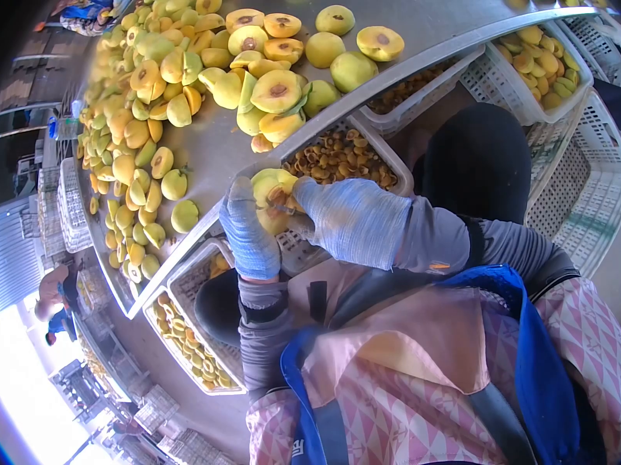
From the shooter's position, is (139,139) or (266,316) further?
(139,139)

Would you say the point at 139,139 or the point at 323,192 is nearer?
the point at 323,192

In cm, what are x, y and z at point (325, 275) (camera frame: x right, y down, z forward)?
(2.9, 8.5, 46.0)

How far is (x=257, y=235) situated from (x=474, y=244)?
0.216m

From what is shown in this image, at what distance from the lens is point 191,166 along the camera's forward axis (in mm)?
444

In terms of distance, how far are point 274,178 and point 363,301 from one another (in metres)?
0.235

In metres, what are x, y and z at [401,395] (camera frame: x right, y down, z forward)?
(0.081, 0.151, 0.170)

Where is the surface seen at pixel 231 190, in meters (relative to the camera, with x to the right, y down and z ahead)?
(-0.078, -0.041, 0.222)

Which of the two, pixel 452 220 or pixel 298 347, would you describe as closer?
pixel 452 220

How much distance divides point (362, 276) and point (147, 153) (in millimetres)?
531

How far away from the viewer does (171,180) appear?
0.426m

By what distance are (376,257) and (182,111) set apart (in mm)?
431

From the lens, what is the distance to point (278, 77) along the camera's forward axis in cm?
27.8

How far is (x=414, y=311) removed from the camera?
226mm

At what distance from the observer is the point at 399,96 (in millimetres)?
513

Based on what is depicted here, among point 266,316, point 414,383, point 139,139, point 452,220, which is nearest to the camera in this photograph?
point 414,383

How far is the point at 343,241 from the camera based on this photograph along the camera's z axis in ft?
0.698

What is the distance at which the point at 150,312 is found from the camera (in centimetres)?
88.5

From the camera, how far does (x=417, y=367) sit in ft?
0.530

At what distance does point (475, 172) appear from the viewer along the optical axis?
0.226 m

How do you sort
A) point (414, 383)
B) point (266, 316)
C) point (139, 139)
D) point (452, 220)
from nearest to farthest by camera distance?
point (414, 383), point (452, 220), point (266, 316), point (139, 139)

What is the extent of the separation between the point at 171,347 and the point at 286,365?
1018 mm

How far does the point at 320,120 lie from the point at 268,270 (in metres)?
0.199
